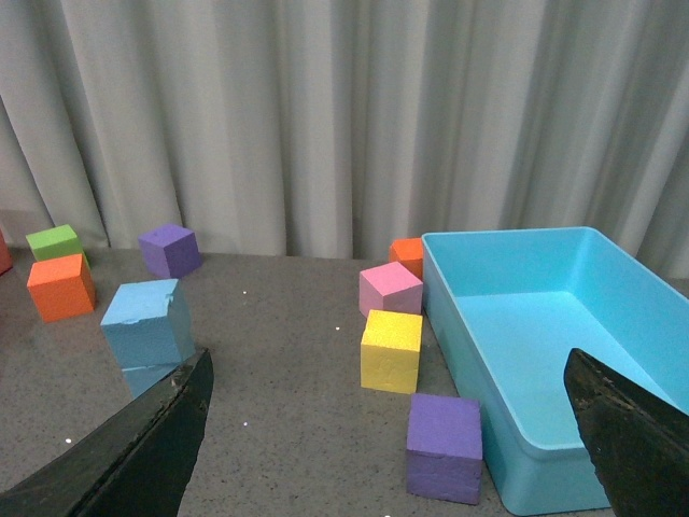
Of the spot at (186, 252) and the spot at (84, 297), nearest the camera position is the spot at (84, 297).
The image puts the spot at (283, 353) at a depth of 50 cm.
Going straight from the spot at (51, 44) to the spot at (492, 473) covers 75 cm.
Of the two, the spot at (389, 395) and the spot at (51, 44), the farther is the spot at (51, 44).
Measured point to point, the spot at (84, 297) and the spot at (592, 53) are 75 cm apart.
